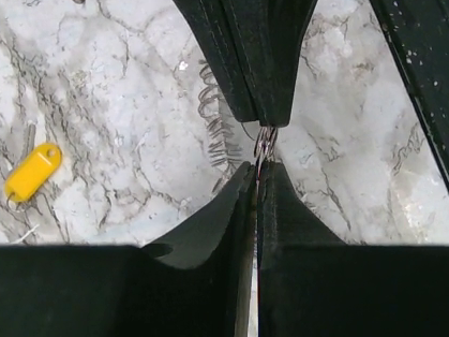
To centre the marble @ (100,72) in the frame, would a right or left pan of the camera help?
Left.
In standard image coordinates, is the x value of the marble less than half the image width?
Yes.
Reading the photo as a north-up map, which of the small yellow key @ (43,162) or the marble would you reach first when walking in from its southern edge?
The small yellow key.
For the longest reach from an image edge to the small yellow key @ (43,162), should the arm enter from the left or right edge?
Right.
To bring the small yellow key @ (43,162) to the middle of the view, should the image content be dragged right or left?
Right.
